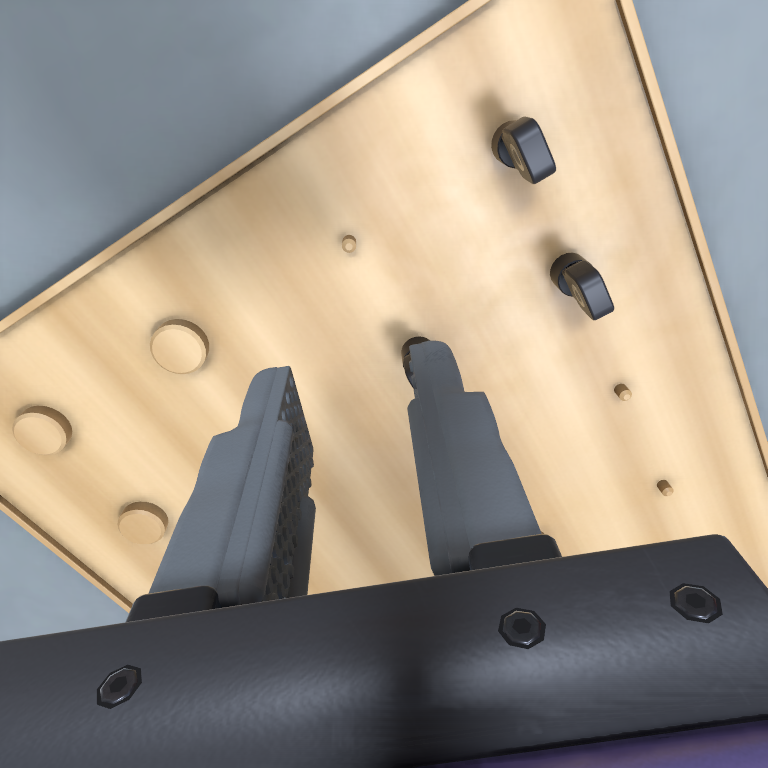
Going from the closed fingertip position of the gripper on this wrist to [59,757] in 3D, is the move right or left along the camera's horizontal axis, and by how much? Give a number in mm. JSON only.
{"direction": "left", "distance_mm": 25}

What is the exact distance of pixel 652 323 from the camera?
25.9cm

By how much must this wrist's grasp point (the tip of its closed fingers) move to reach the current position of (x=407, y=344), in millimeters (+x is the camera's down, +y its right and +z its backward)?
(-22, 17, -101)

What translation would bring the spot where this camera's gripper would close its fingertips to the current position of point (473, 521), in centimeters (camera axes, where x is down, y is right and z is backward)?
(1.7, 2.0, 6.8)

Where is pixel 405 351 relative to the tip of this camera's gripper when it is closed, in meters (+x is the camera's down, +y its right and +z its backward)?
(-0.019, 0.016, -0.098)

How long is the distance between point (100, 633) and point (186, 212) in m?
0.195

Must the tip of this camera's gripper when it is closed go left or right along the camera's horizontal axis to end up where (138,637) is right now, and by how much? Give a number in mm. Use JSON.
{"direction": "left", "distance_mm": 22}

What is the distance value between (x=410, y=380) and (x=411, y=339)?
0.034 meters

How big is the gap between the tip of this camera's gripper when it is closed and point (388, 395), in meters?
0.119

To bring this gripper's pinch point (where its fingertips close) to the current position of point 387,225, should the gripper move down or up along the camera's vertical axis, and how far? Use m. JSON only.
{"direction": "up", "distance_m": 0.070}

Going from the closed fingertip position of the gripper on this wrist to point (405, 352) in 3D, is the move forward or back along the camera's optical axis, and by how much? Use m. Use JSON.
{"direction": "forward", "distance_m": 0.097}

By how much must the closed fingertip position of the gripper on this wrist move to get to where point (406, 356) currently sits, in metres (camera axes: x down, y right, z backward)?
(-0.016, 0.016, -0.087)

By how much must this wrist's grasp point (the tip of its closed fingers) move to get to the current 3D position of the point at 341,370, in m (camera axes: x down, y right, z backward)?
(-0.011, -0.013, -0.111)

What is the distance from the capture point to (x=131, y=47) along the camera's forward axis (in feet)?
0.677

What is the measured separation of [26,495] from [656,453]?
0.331 meters

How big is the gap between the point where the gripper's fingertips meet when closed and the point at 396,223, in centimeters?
10.7

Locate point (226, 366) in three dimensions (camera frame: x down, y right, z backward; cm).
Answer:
(-0.8, -7.4, -26.1)

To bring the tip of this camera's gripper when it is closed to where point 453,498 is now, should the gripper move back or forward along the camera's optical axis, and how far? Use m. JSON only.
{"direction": "back", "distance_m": 0.062}

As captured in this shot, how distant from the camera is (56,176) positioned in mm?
227

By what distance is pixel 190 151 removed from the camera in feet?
0.735
